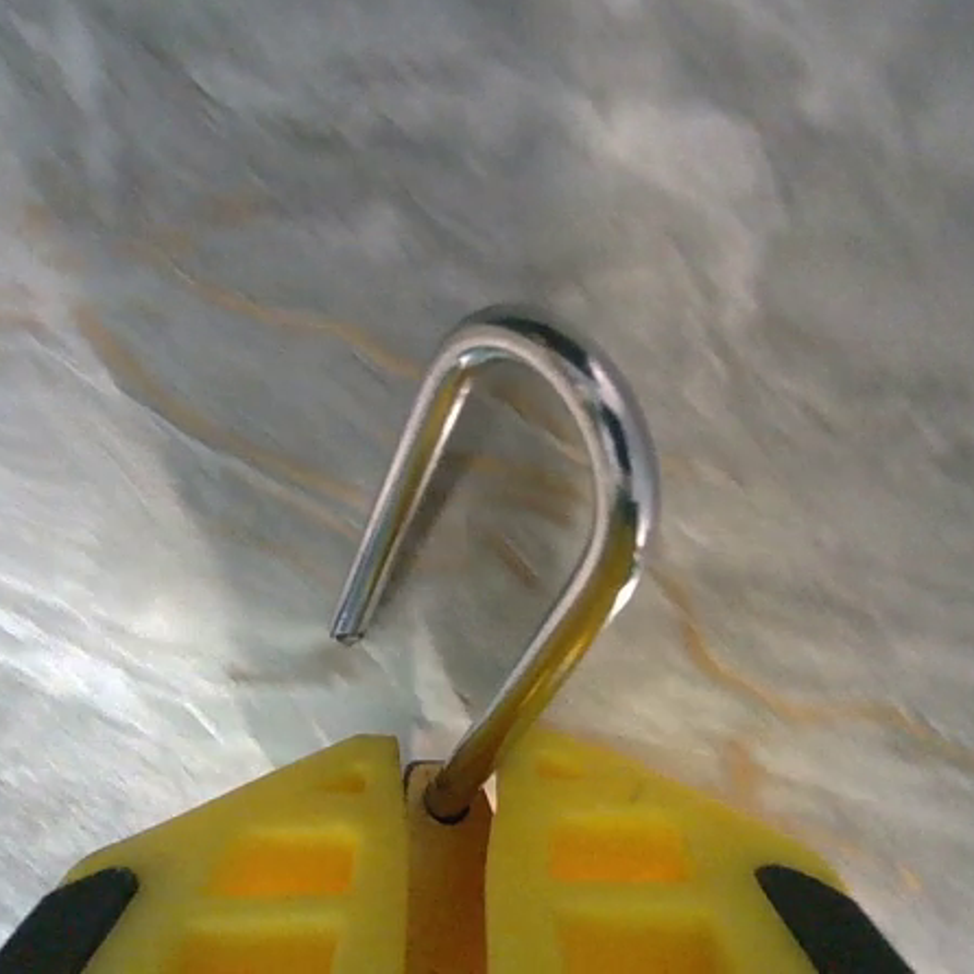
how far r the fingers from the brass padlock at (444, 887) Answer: Around 1.7 cm, I'd say.
